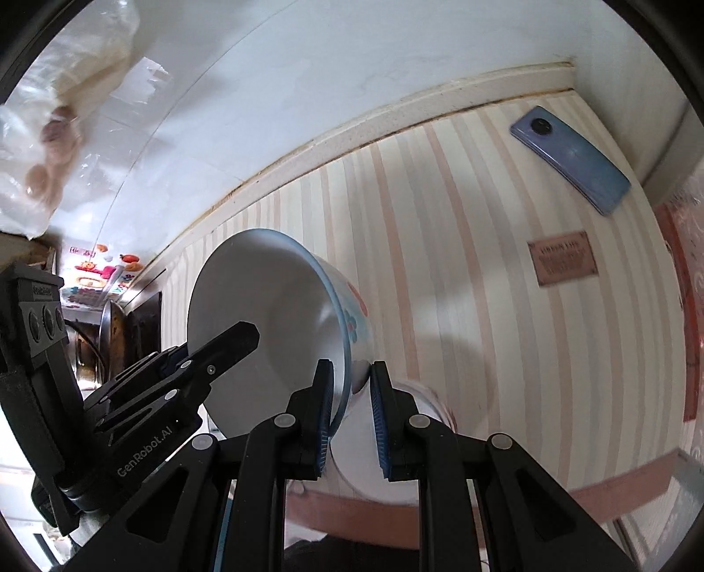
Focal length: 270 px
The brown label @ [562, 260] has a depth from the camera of twenty centimetres.
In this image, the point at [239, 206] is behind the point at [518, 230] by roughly twenty-one centimetres.
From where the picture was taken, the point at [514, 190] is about twenty-four centimetres away.
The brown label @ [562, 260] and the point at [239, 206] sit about forty-nine centimetres from each other.
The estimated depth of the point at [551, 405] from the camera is nineteen centimetres.
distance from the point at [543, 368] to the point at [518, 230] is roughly fourteen centimetres
